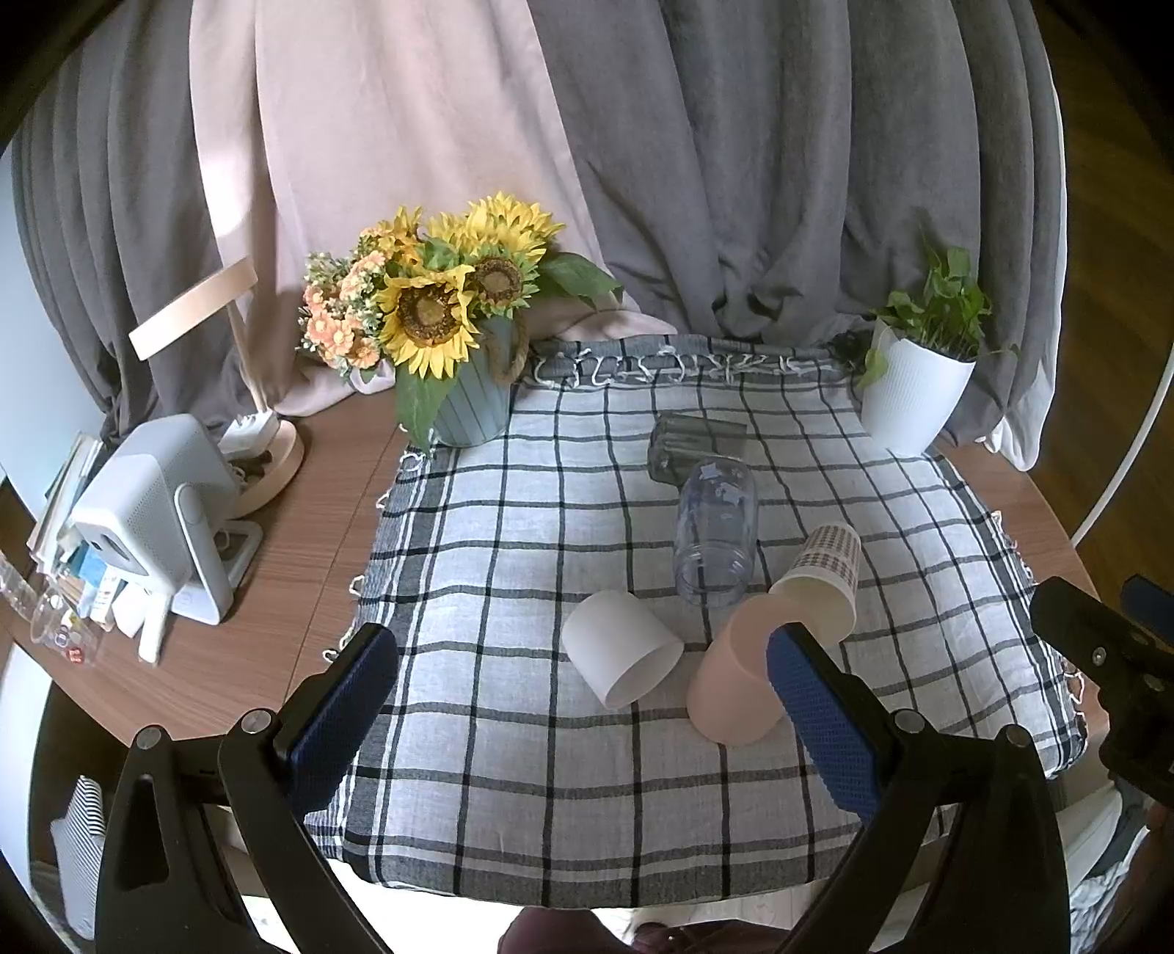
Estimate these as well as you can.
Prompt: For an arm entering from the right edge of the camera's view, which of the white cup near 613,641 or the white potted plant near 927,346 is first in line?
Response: the white potted plant

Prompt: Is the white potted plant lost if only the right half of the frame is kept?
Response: no

